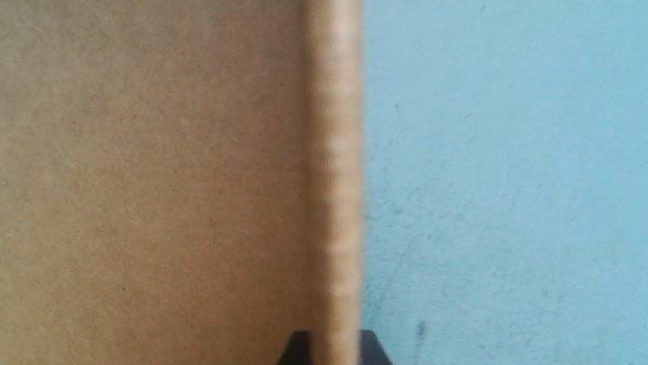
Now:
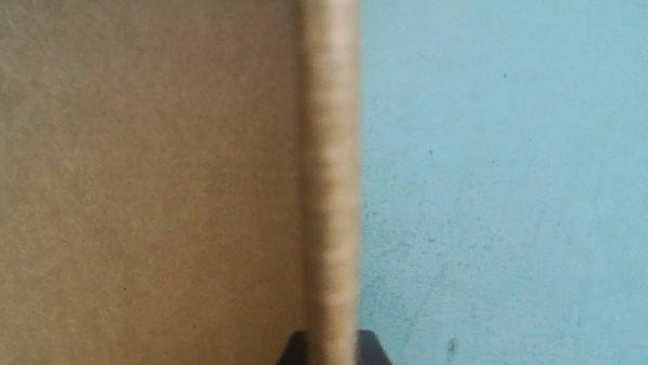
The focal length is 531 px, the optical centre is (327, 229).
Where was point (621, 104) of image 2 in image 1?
[610, 44]
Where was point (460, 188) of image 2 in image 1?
[430, 149]
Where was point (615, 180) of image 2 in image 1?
[601, 135]
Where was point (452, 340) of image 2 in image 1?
[421, 323]
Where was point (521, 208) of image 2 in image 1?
[497, 171]
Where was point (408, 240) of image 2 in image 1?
[371, 211]
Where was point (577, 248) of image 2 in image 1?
[558, 214]
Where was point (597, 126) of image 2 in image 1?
[583, 72]
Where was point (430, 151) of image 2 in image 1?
[395, 106]
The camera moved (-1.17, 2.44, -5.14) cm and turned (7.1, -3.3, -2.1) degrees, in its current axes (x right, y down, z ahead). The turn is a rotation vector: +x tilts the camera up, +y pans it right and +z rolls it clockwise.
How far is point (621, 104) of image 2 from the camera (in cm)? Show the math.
Same point in image 1: (610, 44)
Lens distortion: small
Without the rotation = (610, 44) rotated by (-7.1, 3.3, 2.1) degrees = (646, 121)
Disparity in x = 646 - 621 = 25 px
Pixels from centre = 646 - 327 = 319 px
Depth = (focal length · move right - pixels from centre · move ahead) / disparity = (531 · (-1.17) - 319 · (-5.14)) / 25 = (-621.27 - (-1639.66)) / 25 = 1018.39 / 25 = 40.7 cm
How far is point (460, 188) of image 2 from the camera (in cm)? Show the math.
Same point in image 1: (430, 149)
Lens distortion: small
Without the rotation = (430, 149) rotated by (-7.1, 3.3, 2.1) degrees = (463, 219)
Disparity in y = 219 - 188 = 31 px
Pixels from centre = 219 - 229 = -10 px
Depth = (focal length · move down - pixels from centre · move ahead) / disparity = (531 · 2.44 - (-10) · (-5.14)) / 31 = (1295.64 - 51.4) / 31 = 1244.24 / 31 = 40.1 cm
